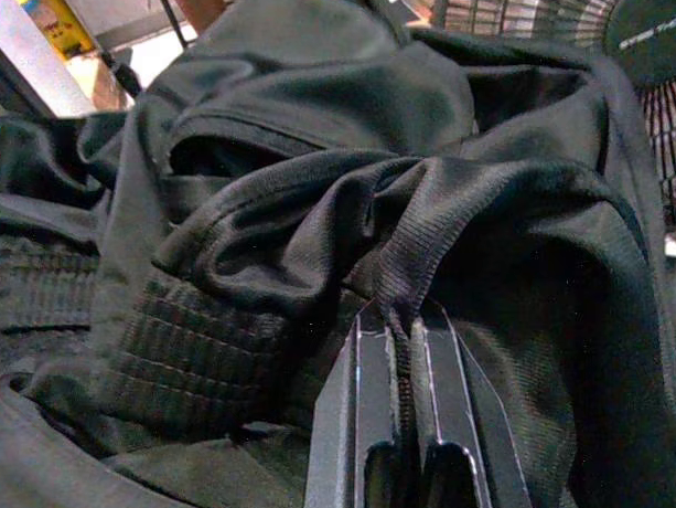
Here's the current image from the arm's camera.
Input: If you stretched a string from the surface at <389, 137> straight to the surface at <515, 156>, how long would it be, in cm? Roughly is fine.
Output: about 4 cm
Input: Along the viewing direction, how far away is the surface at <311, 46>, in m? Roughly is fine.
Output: about 0.19 m
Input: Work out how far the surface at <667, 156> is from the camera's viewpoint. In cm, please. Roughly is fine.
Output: about 37 cm
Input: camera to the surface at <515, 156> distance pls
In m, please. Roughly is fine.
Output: about 0.12 m
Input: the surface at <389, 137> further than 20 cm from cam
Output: no
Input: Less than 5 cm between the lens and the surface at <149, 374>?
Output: no
